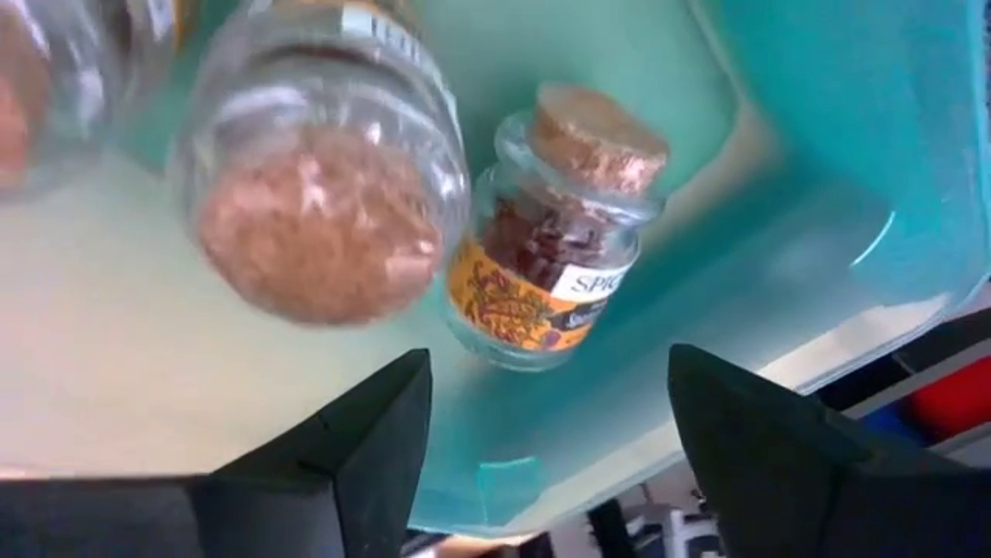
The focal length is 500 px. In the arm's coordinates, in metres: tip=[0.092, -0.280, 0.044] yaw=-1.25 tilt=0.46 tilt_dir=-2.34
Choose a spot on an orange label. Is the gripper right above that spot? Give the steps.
Orange label: pixel (538, 323)
Going straight down, the gripper lands at: (535, 339)
Error right in the image ~ 0.001 m
Error up in the image ~ 0.005 m
Image right, in the arm's axes = (cos(yaw), sin(yaw)) = (cos(-1.25), sin(-1.25)) = (0.315, -0.949)
Image up, in the arm's axes = (-sin(yaw), cos(yaw)) = (0.949, 0.315)
Move = error right * image right + error up * image up = 0.001 * (0.315, -0.949) + 0.005 * (0.949, 0.315) = (0.005, 0.001) m
Target = tip + move = (0.092, -0.280) + (0.005, 0.001) = (0.097, -0.279) m
Length of the move = sqrt(0.005**2 + 0.001**2) = 0.005 m
Lined up (within 0.02 m)? 0.005 < 0.02, so yes
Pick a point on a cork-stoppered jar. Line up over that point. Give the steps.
Cork-stoppered jar: pixel (548, 250)
Going straight down, the gripper lands at: (535, 339)
Error right in the image ~ 0.002 m
Error up in the image ~ 0.022 m
Image right, in the arm's axes = (cos(yaw), sin(yaw)) = (cos(-1.25), sin(-1.25)) = (0.315, -0.949)
Image up, in the arm's axes = (-sin(yaw), cos(yaw)) = (0.949, 0.315)
Move = error right * image right + error up * image up = 0.002 * (0.315, -0.949) + 0.022 * (0.949, 0.315) = (0.022, 0.005) m
Target = tip + move = (0.092, -0.280) + (0.022, 0.005) = (0.114, -0.275) m
Length of the move = sqrt(0.022**2 + 0.005**2) = 0.023 m
Lined up already (within 0.02 m)? 0.023 >= 0.02, so no
